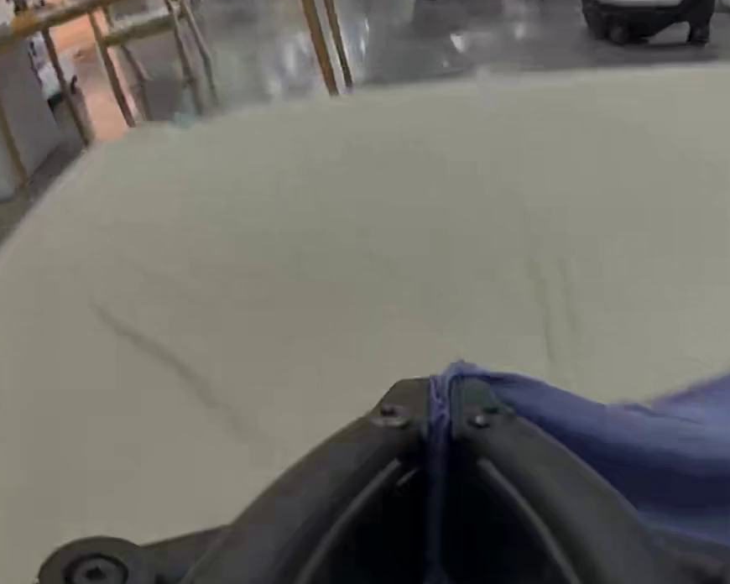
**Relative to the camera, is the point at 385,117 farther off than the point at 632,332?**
yes

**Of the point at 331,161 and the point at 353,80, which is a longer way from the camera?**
Farther: the point at 353,80

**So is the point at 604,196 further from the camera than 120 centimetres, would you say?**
no

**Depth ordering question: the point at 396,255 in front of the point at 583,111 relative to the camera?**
yes

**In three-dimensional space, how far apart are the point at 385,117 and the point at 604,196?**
approx 41.5 centimetres

